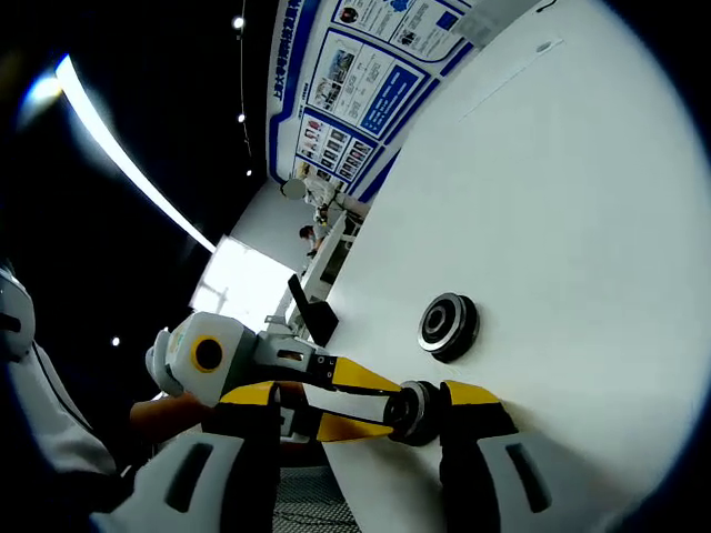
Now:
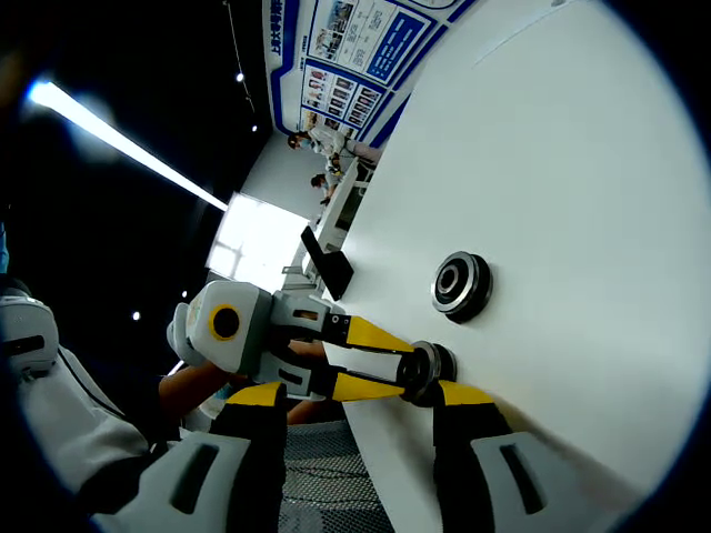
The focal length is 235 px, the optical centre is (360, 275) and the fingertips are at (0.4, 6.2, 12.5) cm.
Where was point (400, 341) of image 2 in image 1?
[387, 381]
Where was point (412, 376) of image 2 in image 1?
[401, 416]
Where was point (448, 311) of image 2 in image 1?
[435, 350]
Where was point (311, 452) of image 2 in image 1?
[288, 497]
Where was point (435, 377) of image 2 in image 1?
[424, 415]
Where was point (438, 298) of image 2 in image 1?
[425, 338]
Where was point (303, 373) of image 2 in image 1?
[286, 413]
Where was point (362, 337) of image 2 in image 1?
[349, 377]
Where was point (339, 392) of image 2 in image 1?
[323, 433]
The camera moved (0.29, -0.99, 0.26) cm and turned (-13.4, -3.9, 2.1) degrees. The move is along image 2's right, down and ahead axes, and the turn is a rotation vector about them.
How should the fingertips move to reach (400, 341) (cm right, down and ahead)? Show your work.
Match in image 1: (387, 381)
Lens distortion: too large to triangulate
Depth by eye: about 14.6 cm
Right of the camera: about 2.6 cm
Down from the camera: about 4.3 cm
Offset = (right, down, depth) - fingertips = (2.6, 4.3, 14.6) - (0.4, 6.2, 12.5) = (2.2, -1.9, 2.1) cm
Would closing now pinch that exact spot? no
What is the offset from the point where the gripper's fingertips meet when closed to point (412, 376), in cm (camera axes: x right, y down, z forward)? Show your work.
Match in image 1: (401, 416)
Lens distortion: too large to triangulate
Depth by eye: about 13.4 cm
Right of the camera: about 3.3 cm
Down from the camera: about 6.3 cm
Offset = (right, down, depth) - fingertips = (3.3, 6.3, 13.4) - (0.4, 6.2, 12.5) = (2.9, 0.1, 0.9) cm
Would closing now pinch that exact spot? maybe
